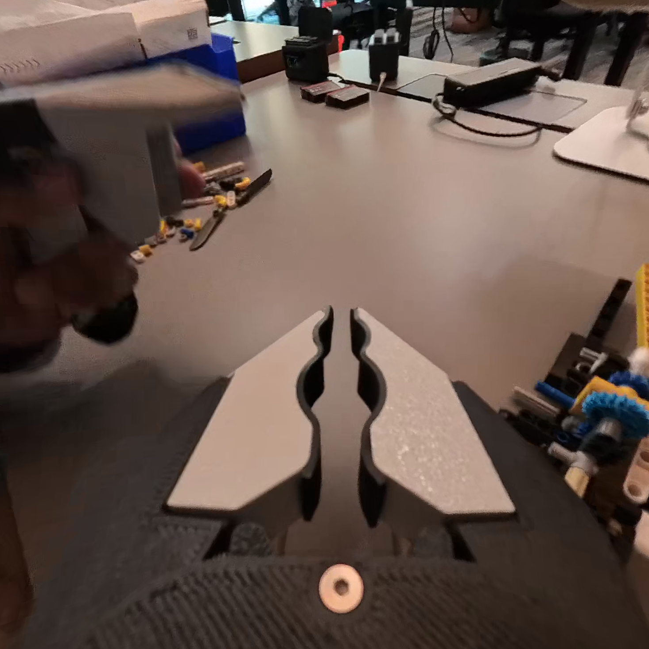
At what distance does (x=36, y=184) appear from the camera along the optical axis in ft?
0.466

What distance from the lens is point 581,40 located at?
1.541m

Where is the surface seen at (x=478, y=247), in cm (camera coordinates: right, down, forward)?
(12.7, -6.0, 28.6)

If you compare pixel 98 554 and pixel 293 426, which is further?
pixel 293 426

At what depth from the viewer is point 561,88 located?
0.505 m

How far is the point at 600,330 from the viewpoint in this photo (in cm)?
19.6

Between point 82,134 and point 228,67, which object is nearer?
point 82,134

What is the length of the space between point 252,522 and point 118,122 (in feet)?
0.448

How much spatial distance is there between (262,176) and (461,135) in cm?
24.6

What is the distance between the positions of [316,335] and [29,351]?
19.0cm

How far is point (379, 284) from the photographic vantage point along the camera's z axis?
0.889 ft

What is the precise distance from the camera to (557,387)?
7.15 inches

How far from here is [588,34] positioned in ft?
5.011

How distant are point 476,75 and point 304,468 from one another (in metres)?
0.618

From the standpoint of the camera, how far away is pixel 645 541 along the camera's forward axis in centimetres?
10.8

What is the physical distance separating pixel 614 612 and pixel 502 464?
2.6 centimetres

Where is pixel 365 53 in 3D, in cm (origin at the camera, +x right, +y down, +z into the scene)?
(8.9, -54.4, 75.2)

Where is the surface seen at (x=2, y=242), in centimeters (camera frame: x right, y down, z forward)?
(-13.4, -3.3, 16.0)

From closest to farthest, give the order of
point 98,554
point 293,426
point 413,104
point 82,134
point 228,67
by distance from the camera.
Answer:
point 98,554
point 293,426
point 82,134
point 228,67
point 413,104

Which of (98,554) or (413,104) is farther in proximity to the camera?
(413,104)

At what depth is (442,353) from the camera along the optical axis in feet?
0.720

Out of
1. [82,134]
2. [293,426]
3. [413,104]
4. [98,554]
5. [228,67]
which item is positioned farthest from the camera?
[413,104]
